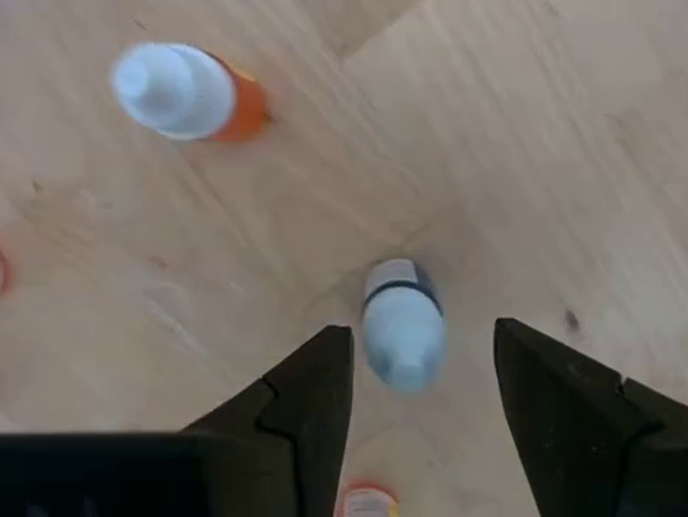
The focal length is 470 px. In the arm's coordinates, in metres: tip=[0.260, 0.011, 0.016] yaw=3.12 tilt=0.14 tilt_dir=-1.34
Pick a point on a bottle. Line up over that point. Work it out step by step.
Bottle: pixel (187, 96)
Going straight down, the gripper lands at: (423, 335)
Error right in the picture ≈ -0.043 m
Error up in the picture ≈ 0.051 m
Picture right, in the arm's axes = (cos(yaw), sin(yaw)) = (cos(3.12), sin(3.12)) = (-1.000, 0.022)
Picture up, in the arm's axes = (-sin(yaw), cos(yaw)) = (-0.022, -1.000)
Move = error right × picture right + error up × picture up = -0.043 × (-1.000, 0.022) + 0.051 × (-0.022, -1.000) = (0.042, -0.052) m
Target = tip + move = (0.260, 0.011) + (0.042, -0.052) = (0.302, -0.041) m
Length of the move = √(0.042² + (-0.052)²) = 0.067 m
Lined up before moving (within 0.02 m)? 0.067 ≥ 0.02, so no
